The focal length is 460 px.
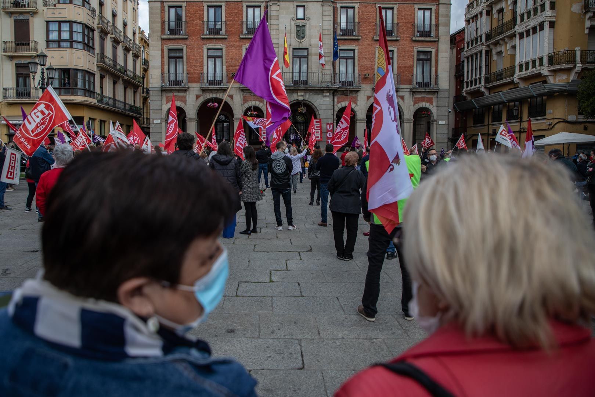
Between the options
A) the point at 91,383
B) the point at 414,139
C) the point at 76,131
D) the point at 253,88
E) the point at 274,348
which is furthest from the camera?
the point at 414,139

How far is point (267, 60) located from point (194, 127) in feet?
79.9

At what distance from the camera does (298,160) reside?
15195mm

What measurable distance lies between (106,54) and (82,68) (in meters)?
5.21

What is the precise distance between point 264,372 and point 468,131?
41727 millimetres

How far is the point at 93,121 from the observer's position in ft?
122

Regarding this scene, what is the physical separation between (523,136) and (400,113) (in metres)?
8.90

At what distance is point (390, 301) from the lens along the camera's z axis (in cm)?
492

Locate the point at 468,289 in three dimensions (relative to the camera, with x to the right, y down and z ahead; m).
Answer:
(0.33, 0.18, 0.88)

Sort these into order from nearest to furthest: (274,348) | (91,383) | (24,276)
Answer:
1. (91,383)
2. (274,348)
3. (24,276)

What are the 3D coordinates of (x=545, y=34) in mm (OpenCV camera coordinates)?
(15847, -10460, 29062)

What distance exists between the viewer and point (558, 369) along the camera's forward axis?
2.90ft

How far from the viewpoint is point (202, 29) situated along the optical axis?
105ft

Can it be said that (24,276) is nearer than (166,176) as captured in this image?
No

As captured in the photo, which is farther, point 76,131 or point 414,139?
point 414,139

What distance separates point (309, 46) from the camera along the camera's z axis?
103ft

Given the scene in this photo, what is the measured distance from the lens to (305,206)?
1314 centimetres

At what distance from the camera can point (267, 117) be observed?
2209 centimetres

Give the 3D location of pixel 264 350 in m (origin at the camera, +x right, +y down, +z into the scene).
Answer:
(-0.26, 1.19, 3.57)

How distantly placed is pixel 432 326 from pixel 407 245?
0.21 meters

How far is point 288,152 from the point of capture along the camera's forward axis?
1435 centimetres

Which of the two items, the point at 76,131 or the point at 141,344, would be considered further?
the point at 76,131

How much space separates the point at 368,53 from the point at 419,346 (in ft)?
110
